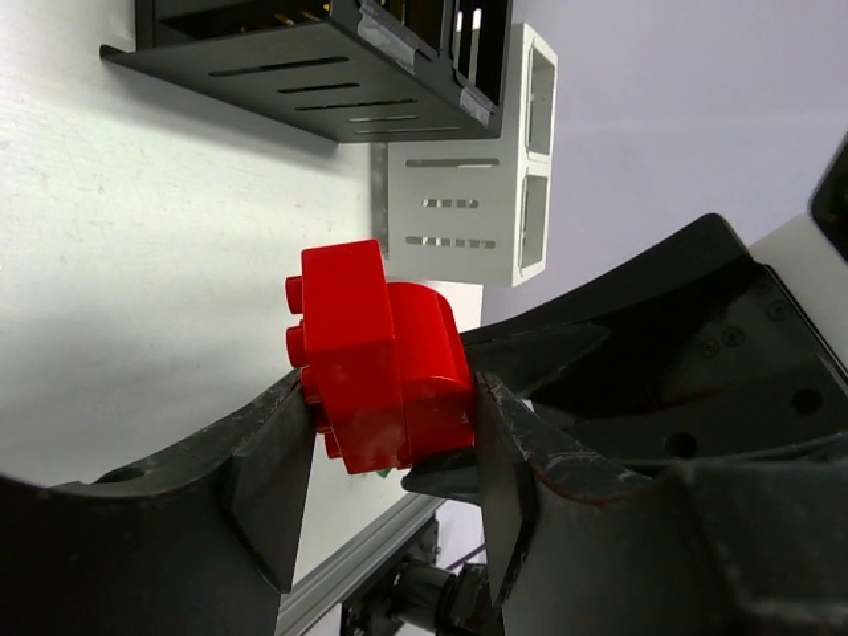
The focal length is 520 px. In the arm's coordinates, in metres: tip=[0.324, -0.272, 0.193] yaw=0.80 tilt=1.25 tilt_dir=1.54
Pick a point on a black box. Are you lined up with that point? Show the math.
Black box: at (339, 69)
Where the gripper would land if lowered vertically: (32, 329)
Offset right in the image ≈ 0.080 m
Offset up in the image ≈ 0.111 m
Image right, in the arm's axes = (cos(yaw), sin(yaw)) = (cos(0.80), sin(0.80)) = (0.697, 0.717)
Image up, in the arm's axes = (-sin(yaw), cos(yaw)) = (-0.717, 0.697)
Move = offset right × image right + offset up × image up = 0.080 × (0.697, 0.717) + 0.111 × (-0.717, 0.697) = (-0.024, 0.135) m
Goal = tip + move = (0.324, -0.272) + (-0.024, 0.135) = (0.300, -0.137) m
Length of the move = √((-0.024)² + 0.135²) = 0.137 m
Lined up (within 0.02 m)? 0.137 ≥ 0.02, so no
